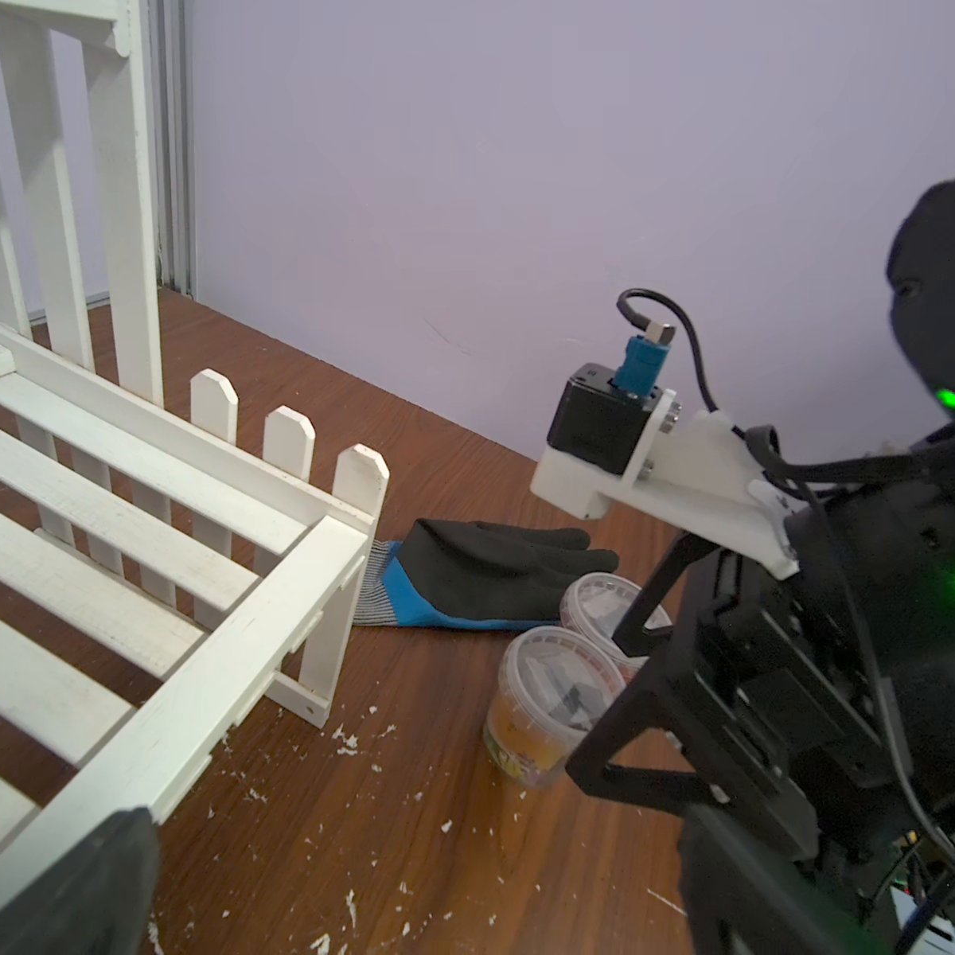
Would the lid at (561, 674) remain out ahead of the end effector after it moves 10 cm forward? yep
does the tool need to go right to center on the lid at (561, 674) yep
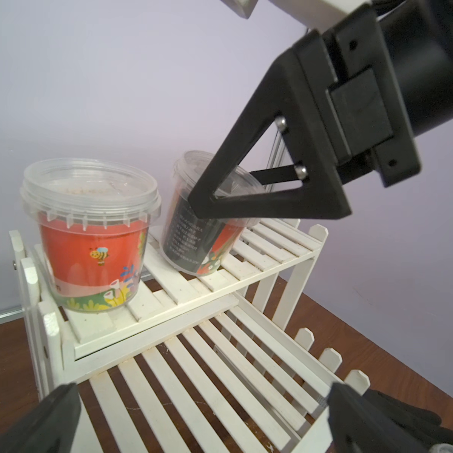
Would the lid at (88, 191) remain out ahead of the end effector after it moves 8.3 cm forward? nope
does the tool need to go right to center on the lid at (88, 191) nope
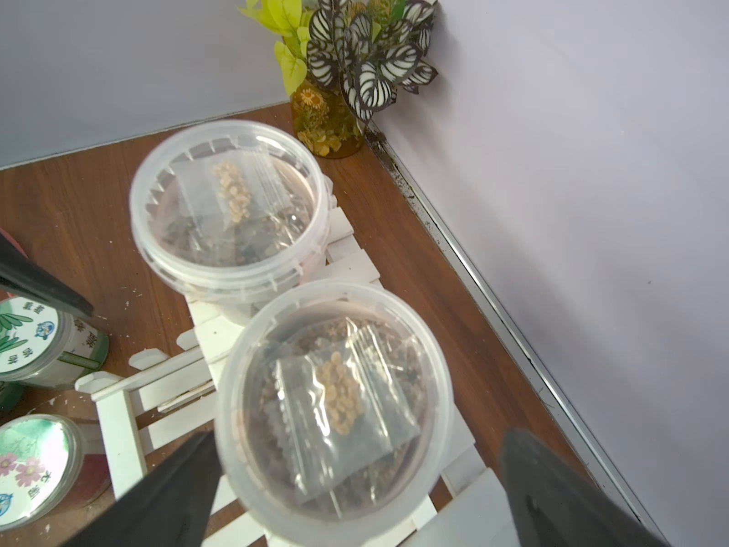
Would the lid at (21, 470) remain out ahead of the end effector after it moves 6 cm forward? yep
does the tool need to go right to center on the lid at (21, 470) nope
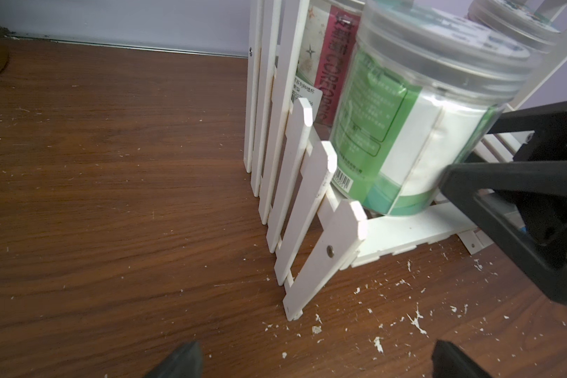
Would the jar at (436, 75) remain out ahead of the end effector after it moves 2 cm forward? yep
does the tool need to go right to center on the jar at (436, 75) yep
